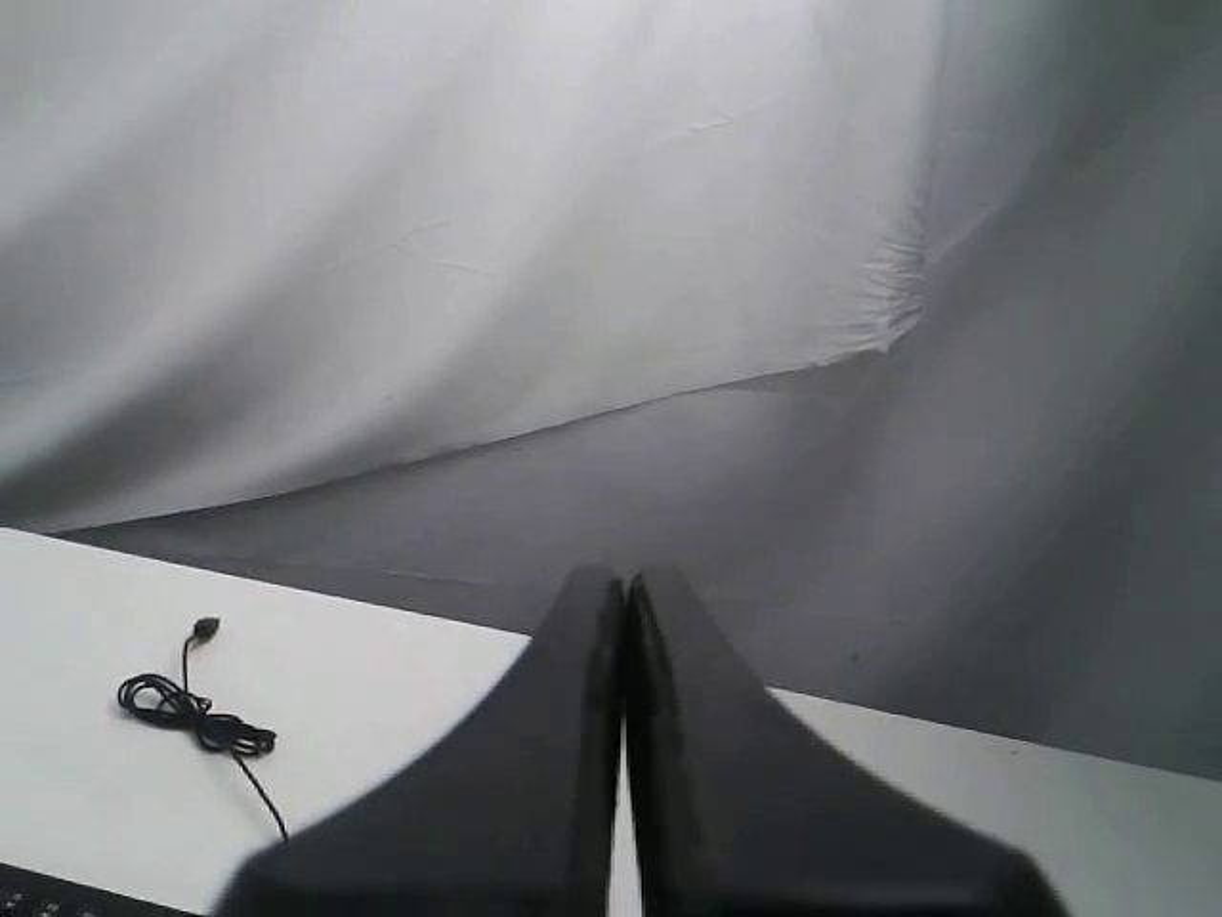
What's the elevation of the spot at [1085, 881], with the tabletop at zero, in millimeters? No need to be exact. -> ~0 millimeters
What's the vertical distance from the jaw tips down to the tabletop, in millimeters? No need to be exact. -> ~356 millimeters
